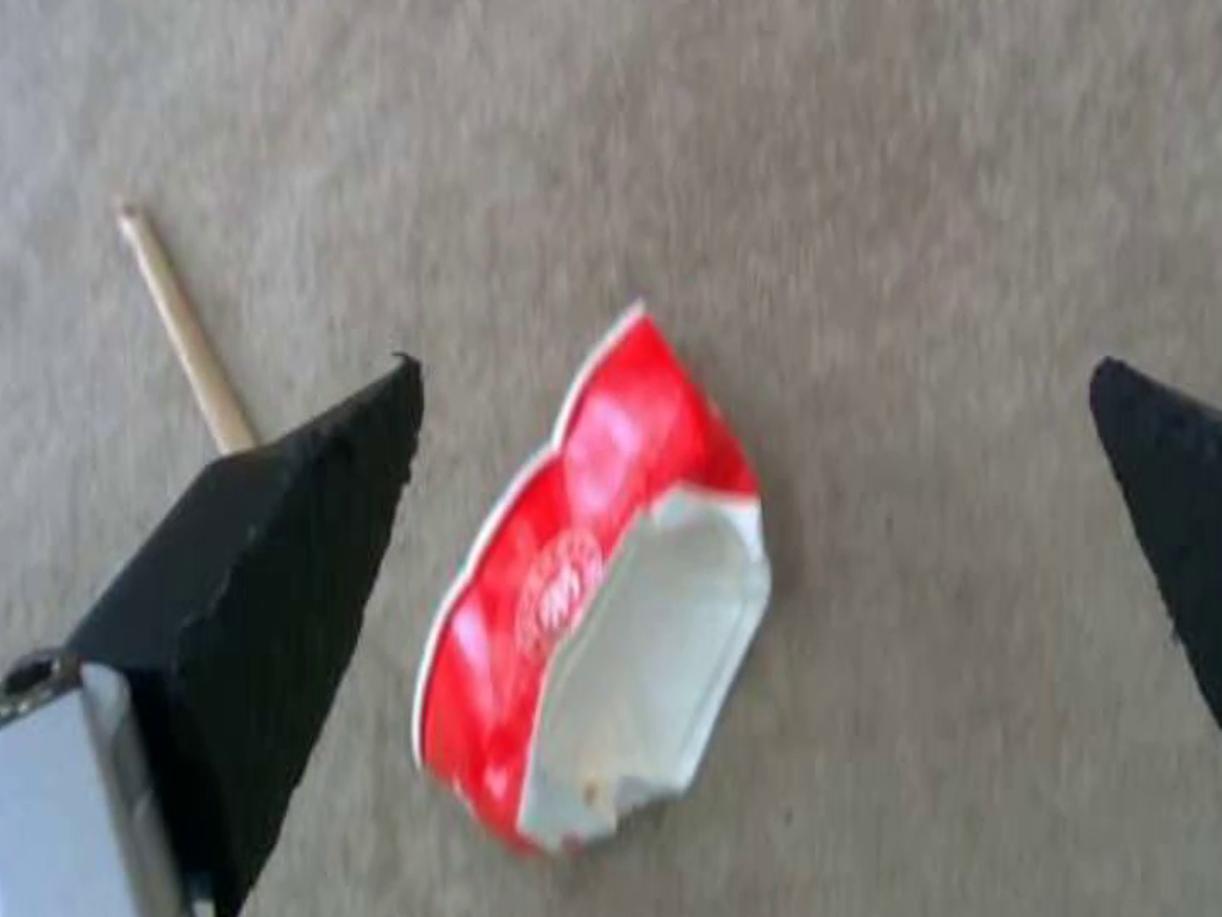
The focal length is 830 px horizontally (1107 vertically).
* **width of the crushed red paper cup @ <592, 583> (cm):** 11.2
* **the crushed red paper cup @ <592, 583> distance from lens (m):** 0.293
